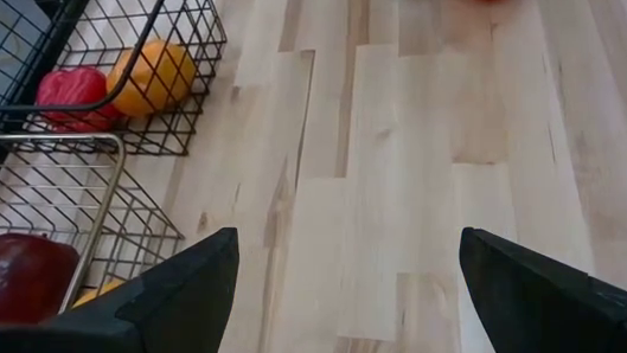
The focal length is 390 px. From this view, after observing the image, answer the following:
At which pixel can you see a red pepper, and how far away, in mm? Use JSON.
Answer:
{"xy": [71, 88], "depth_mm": 374}

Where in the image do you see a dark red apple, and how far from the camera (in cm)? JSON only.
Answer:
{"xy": [18, 278], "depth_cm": 28.8}

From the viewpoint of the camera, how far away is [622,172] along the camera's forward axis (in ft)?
0.93

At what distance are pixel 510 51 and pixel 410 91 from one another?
0.328 ft

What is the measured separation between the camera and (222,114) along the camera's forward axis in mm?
401

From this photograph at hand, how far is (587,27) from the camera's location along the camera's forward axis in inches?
13.69

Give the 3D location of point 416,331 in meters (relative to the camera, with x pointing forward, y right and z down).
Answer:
(0.267, 0.072, 0.108)

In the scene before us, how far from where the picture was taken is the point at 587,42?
13.40 inches

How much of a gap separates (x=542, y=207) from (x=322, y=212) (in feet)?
0.55

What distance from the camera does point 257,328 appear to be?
29.2cm

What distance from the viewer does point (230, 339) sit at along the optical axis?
0.962ft

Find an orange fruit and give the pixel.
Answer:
[151,75]

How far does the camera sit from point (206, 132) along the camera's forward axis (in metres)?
0.39

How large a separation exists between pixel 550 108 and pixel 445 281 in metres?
0.17

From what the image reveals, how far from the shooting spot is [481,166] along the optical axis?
310mm

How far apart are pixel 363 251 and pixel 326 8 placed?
28.7cm

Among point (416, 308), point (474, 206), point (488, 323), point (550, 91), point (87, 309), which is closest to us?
point (87, 309)

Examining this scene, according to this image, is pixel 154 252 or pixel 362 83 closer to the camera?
pixel 154 252

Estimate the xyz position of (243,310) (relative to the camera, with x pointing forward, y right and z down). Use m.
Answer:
(0.301, -0.055, 0.106)

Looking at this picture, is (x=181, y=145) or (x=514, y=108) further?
(x=181, y=145)
